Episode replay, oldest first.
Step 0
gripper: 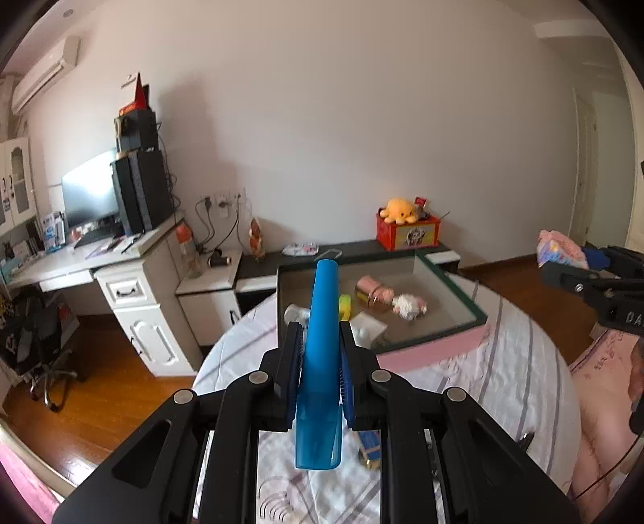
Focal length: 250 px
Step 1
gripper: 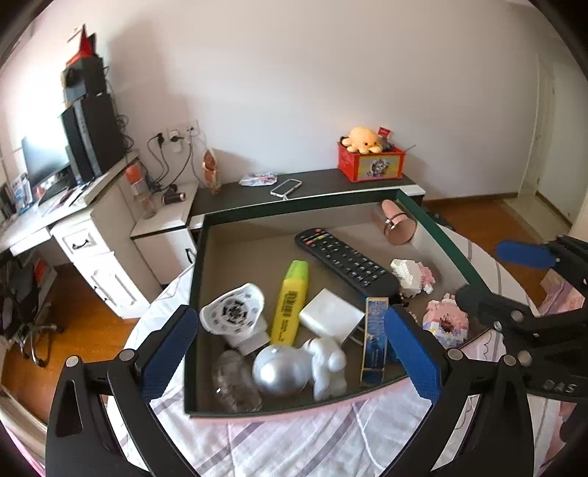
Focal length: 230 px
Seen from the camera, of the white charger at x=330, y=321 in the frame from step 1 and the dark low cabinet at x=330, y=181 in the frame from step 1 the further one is the dark low cabinet.
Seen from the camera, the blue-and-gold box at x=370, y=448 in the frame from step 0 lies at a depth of 18.1 centimetres.
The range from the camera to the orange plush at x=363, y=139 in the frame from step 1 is 98.1 centimetres.
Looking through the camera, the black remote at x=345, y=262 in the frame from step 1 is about 24.2 centimetres away.
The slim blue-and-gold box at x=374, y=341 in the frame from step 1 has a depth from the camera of 16.5 centimetres.
